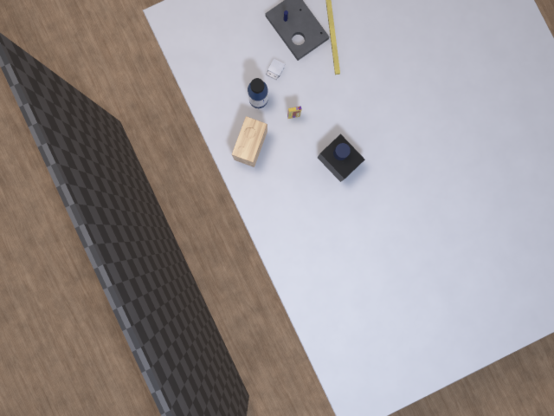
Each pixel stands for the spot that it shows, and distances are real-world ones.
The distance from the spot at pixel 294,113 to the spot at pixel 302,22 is 23.0cm.
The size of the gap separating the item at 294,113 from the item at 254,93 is 5.7cm.
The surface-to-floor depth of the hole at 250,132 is 0.5cm.
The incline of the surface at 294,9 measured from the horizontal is 0 deg.
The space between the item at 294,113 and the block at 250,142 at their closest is 5.7cm.
